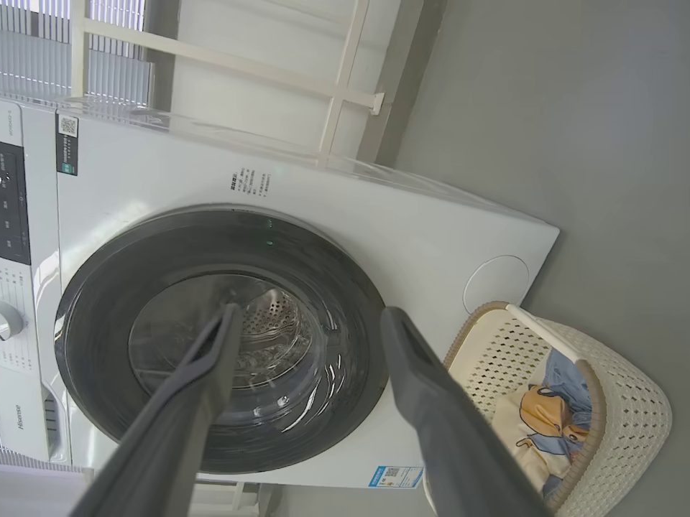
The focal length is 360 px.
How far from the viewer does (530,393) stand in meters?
0.502

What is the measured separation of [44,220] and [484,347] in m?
0.599

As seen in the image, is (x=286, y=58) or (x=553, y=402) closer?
(x=553, y=402)

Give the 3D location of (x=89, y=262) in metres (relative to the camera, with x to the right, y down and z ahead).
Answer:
(-0.297, 0.005, 0.384)

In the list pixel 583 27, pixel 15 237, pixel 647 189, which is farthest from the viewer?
pixel 583 27

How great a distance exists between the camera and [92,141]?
0.362 metres

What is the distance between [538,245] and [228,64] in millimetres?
973

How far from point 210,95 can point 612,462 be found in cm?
124.4

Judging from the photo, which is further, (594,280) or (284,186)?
(594,280)

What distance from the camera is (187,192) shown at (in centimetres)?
40.3

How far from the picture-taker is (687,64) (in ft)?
1.444

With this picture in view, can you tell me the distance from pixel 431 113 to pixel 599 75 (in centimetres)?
52.8

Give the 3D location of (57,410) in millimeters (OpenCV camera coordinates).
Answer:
(-441, 236, 497)

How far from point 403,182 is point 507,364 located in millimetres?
304

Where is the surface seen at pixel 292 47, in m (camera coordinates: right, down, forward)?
(-0.166, -0.667, 1.112)

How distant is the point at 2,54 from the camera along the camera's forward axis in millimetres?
957

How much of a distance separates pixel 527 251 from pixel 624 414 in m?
0.245

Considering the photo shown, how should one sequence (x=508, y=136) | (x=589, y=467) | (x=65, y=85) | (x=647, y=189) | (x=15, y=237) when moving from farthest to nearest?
(x=65, y=85) > (x=508, y=136) > (x=647, y=189) > (x=15, y=237) > (x=589, y=467)

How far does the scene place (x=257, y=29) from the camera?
42.11 inches

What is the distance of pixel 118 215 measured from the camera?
39.7cm

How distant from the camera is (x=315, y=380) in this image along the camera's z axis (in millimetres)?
559

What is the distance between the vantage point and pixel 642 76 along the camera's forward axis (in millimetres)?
493

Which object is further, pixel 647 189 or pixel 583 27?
pixel 583 27
